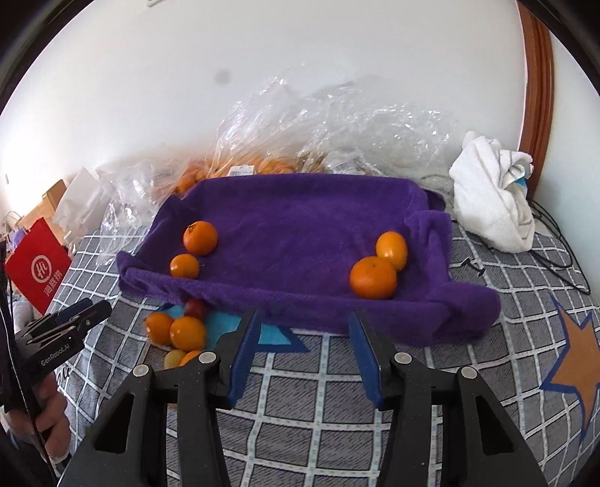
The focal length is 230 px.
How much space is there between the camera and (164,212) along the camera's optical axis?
0.899ft

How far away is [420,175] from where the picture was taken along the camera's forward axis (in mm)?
338

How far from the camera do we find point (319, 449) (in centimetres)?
11.5

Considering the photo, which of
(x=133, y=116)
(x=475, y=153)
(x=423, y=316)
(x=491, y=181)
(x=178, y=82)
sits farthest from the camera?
(x=133, y=116)

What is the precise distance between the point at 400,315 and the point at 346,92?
0.375 metres

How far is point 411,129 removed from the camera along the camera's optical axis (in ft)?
1.023

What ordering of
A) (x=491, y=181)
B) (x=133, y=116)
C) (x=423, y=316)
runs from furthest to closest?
(x=133, y=116) > (x=491, y=181) > (x=423, y=316)

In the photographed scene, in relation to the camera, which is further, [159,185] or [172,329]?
[159,185]

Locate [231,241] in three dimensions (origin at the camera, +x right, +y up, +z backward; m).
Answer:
(-0.088, 0.016, -0.273)

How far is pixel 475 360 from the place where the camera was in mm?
138

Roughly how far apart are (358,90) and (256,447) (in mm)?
494

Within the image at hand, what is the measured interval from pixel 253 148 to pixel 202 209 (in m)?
0.148

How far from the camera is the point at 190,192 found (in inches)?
12.65

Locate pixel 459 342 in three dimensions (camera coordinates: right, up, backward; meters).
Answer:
(0.131, -0.073, -0.153)

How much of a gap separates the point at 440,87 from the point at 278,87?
12.32 inches

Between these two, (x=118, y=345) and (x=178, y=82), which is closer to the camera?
(x=118, y=345)

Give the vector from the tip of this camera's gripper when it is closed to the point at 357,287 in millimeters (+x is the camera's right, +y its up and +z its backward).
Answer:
(43, 10, -58)

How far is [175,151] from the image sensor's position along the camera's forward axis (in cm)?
44.7

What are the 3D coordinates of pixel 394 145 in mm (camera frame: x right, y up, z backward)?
(152, 185, -340)

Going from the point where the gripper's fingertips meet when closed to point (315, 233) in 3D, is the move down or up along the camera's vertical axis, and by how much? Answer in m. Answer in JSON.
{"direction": "up", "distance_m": 0.062}

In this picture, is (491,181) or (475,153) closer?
(491,181)

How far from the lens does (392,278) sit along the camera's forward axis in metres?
0.183

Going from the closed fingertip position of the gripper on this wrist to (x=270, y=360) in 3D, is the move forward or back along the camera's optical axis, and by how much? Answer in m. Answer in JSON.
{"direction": "forward", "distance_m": 0.041}

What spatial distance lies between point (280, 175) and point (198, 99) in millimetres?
285

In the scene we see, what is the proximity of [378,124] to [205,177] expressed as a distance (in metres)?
0.333

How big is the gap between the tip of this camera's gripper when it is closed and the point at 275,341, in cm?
6.9

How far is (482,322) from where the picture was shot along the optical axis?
0.456ft
